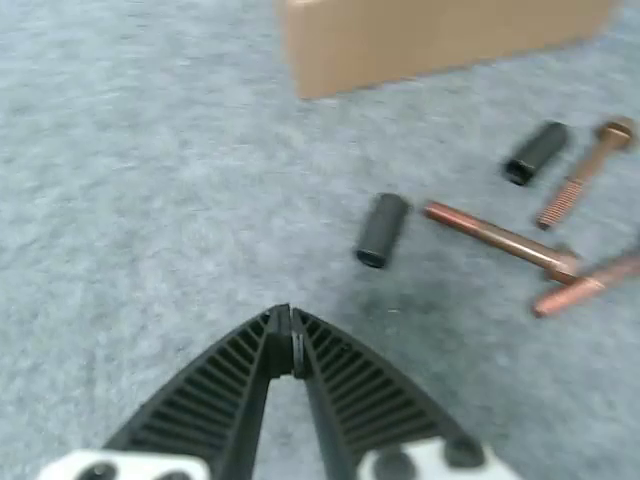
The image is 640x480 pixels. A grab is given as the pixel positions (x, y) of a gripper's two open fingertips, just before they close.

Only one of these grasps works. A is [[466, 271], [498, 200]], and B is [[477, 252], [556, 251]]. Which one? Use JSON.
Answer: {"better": "A", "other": "too_narrow"}

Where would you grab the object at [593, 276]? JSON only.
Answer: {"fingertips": [[512, 287], [521, 218]]}

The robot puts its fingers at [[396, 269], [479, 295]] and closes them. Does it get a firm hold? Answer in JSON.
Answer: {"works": false, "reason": "misses"}

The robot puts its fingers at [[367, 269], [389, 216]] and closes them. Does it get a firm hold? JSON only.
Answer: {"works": false, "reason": "finger_hits_object"}

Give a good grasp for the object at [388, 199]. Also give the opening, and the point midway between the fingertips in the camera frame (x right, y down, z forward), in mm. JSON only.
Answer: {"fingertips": [[344, 221], [420, 247]], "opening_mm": 40, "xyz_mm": [32, -3, 228]}

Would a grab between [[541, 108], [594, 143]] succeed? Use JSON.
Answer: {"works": false, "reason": "misses"}

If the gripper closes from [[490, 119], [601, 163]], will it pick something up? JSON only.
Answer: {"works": false, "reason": "blocked"}

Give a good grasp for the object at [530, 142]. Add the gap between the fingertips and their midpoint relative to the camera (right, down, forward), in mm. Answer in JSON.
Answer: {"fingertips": [[502, 138], [565, 180]], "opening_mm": 39, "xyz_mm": [114, -43, 240]}

